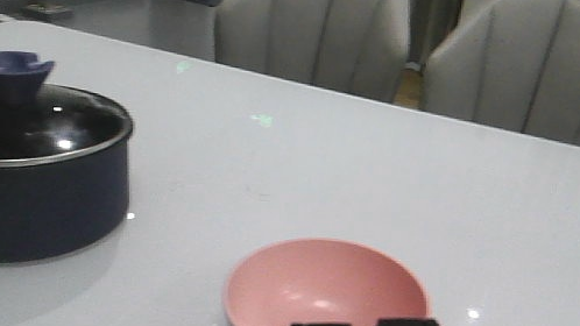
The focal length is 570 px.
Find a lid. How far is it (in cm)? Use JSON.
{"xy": [34, 125], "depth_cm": 44.6}
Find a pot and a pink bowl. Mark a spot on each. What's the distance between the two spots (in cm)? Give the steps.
Pot: pixel (55, 174), depth ≈ 41.8 cm
Pink bowl: pixel (305, 280), depth ≈ 43.0 cm
Gap in the image plane ≈ 19.6 cm
Depth gap = 43.0 − 41.8 = 1.2 cm
Distance = √(gap in the image plane² + depth gap²) = √(19.6² + 1.2²) = 19.6 cm
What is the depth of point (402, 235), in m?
0.569
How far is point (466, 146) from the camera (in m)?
0.814
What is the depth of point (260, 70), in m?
1.457
